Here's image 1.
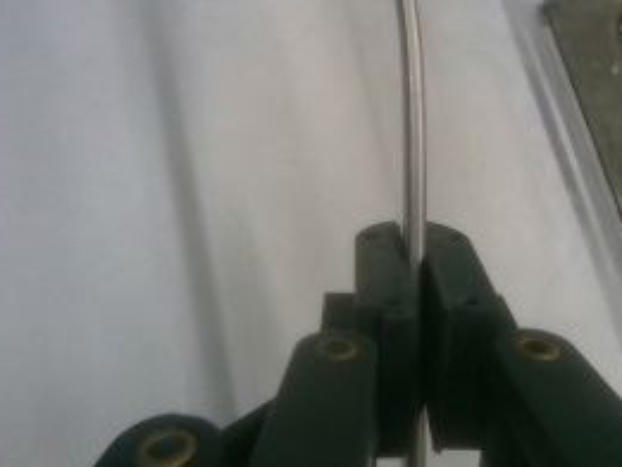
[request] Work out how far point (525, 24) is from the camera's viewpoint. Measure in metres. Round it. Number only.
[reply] 0.23
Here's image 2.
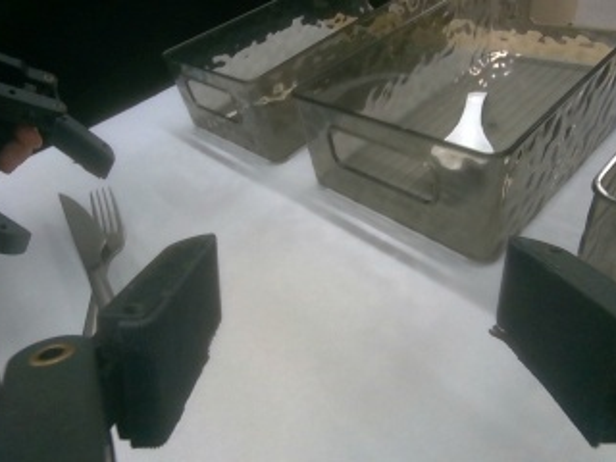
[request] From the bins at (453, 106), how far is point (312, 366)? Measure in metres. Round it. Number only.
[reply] 0.26
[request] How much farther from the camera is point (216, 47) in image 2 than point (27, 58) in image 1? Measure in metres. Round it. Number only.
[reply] 0.30
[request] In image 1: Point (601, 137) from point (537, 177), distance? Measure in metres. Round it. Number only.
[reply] 0.04
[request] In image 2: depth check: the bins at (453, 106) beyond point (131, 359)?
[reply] yes
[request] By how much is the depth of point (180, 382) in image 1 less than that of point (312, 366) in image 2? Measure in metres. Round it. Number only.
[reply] 0.09
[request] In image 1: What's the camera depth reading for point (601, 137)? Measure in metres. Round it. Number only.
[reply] 0.22
